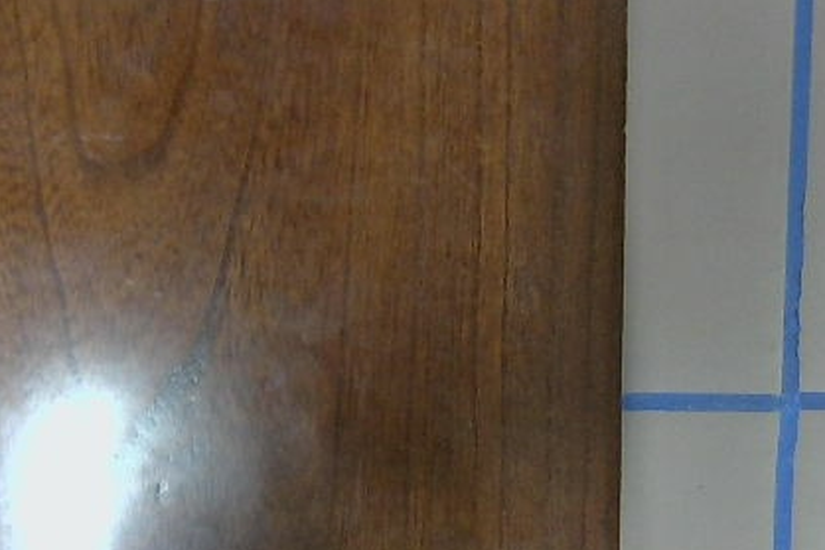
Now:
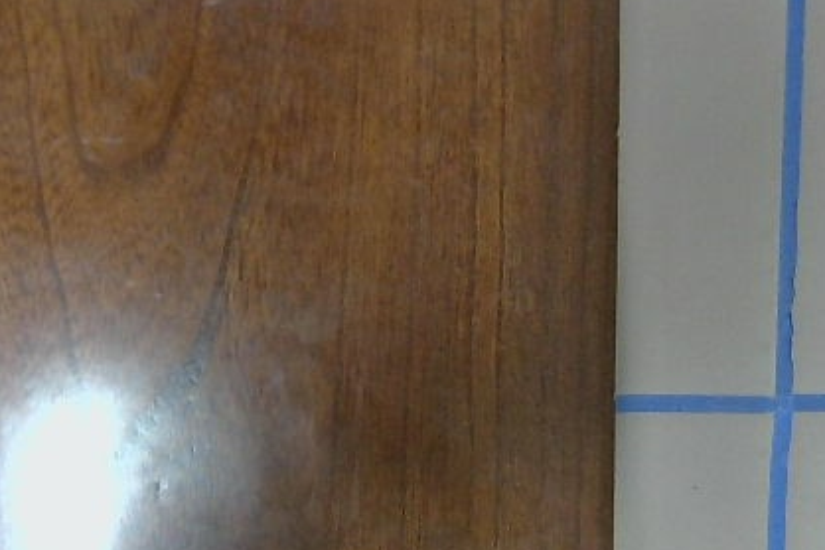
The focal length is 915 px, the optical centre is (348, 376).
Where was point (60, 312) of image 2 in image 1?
[59, 311]
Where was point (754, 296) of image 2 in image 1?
[761, 294]
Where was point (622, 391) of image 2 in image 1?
[627, 390]
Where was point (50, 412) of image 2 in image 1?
[49, 413]
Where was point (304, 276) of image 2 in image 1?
[307, 275]
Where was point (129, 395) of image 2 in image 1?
[129, 395]
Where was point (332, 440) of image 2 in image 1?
[335, 441]
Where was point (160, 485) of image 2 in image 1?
[161, 487]
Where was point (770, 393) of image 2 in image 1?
[776, 391]
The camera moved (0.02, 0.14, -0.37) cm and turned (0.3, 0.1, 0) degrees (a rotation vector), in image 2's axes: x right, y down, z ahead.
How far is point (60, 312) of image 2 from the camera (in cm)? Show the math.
In image 1: (59, 311)
Lens distortion: small
With the camera's turn undone = (59, 311) rotated by (-0.3, -0.1, 0) degrees = (57, 316)
Parallax in y = 316 - 312 = 4 px, too small to triangulate
Depth ≈ 28.2 cm
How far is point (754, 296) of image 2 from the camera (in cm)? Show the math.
In image 1: (761, 294)
Lens distortion: small
With the camera's turn undone = (761, 294) rotated by (-0.3, -0.1, 0) degrees = (759, 299)
Parallax in x = 759 - 754 = 5 px, too small to triangulate
Depth ≈ 50.7 cm
